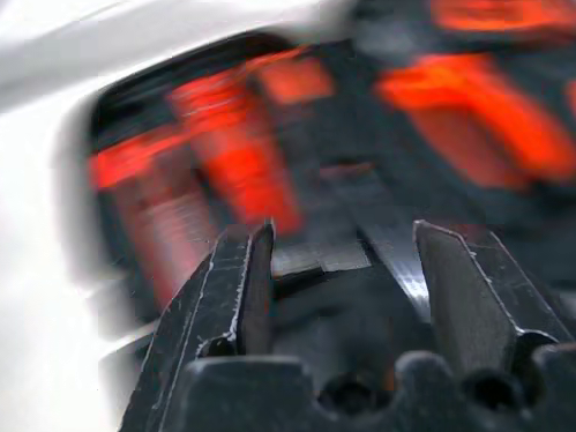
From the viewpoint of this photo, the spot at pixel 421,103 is 20.2 centimeters away.
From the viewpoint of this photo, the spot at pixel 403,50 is 21.8 centimeters away.
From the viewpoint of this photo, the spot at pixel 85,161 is 22.7 centimeters away.
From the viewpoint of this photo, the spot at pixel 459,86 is 20.3 centimeters away.
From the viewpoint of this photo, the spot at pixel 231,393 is 5.9 centimeters away.
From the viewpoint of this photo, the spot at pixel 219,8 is 28.0 centimeters away.
